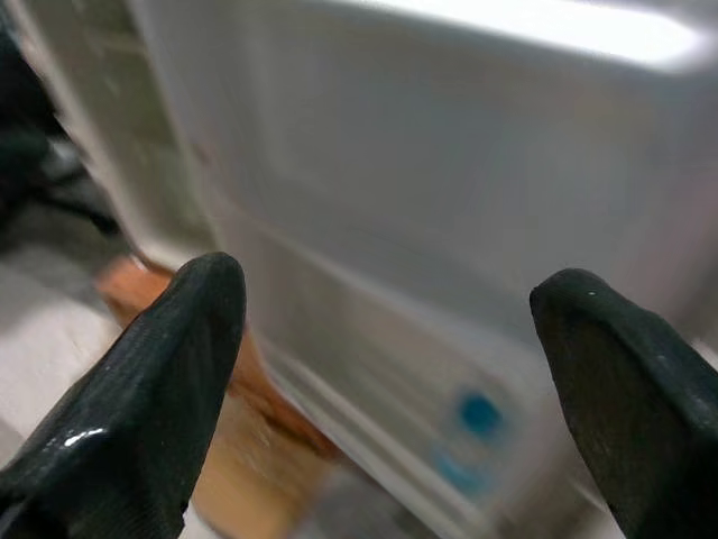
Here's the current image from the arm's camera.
Is the spot at [290, 510] nearer the camera than the spot at [589, 402] is? Reply YES or NO.
NO
Okay, the spot at [70, 361] versus the spot at [592, 368]: which one's closer to the camera? Use a full sentence.
When the spot at [70, 361] and the spot at [592, 368] are compared by distance to the camera, the closer is the spot at [592, 368].
Is the spot at [163, 440] nearer than 3 cm to the camera or not? Reply YES or NO.
NO
The spot at [334, 420] and the spot at [589, 402]: distance? Use a full sentence.
A string stretched from the spot at [334, 420] to the spot at [589, 402] would measure 49.9 cm.
Please verify whether the lens is less than 100 cm from the spot at [270, 363]. Reply YES or NO.
YES
Quick check: how far is the spot at [290, 510] from the spot at [70, 361]? Use a full sentence.
The distance of the spot at [290, 510] from the spot at [70, 361] is about 61.4 cm.
Next, the distance between the spot at [592, 368] and the spot at [270, 363]. Use a full sentence.
The spot at [270, 363] lies at a distance from the spot at [592, 368] of about 56.0 cm.
Less than 100 cm between the lens and the spot at [334, 420]? Reply YES or NO.
YES
